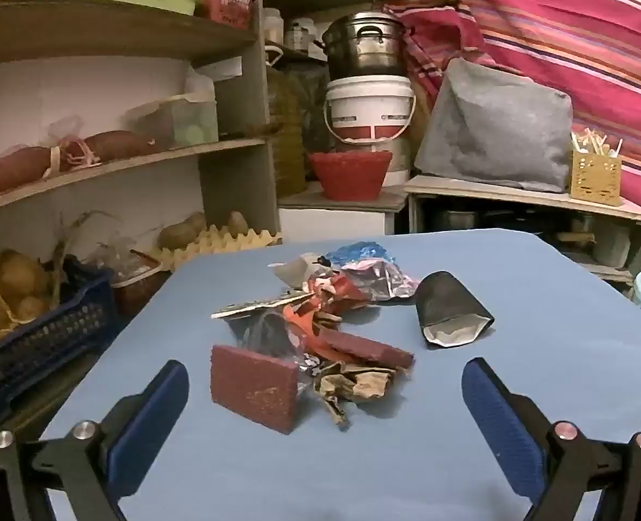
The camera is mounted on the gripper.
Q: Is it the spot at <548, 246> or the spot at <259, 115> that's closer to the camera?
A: the spot at <548, 246>
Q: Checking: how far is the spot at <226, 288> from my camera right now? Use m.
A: 0.50 m
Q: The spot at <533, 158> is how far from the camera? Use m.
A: 0.75 m
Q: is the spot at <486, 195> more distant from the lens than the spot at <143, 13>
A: yes
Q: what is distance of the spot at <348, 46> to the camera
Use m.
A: 0.90 m
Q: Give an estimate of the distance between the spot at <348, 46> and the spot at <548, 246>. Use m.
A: 0.83 m
